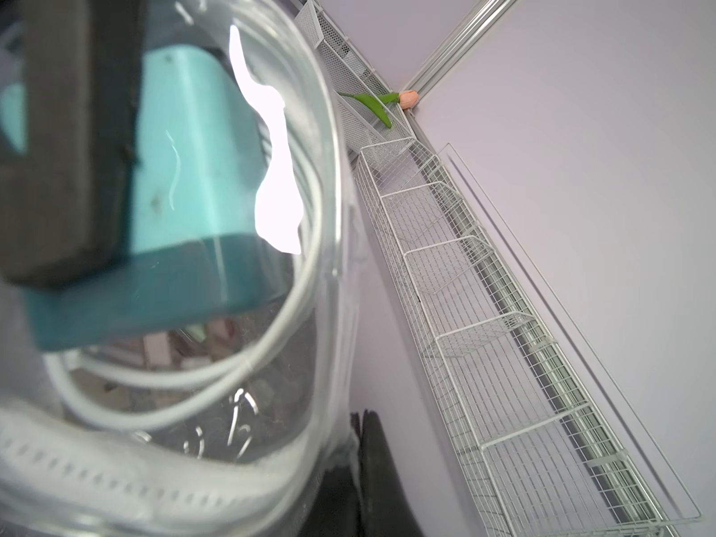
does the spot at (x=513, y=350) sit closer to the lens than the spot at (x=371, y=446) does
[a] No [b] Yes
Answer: a
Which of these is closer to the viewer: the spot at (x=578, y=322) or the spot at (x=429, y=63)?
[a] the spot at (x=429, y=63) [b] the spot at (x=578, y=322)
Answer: b
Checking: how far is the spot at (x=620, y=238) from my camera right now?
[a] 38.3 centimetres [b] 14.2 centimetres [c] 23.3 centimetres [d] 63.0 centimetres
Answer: a
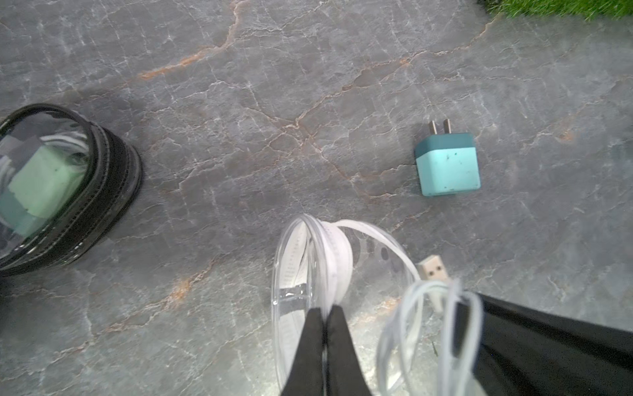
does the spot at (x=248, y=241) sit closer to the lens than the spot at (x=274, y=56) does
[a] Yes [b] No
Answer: a
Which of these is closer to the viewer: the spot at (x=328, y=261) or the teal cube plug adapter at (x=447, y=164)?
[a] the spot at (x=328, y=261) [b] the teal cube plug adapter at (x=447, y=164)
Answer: a
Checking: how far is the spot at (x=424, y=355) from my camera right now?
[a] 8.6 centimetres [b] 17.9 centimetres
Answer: b
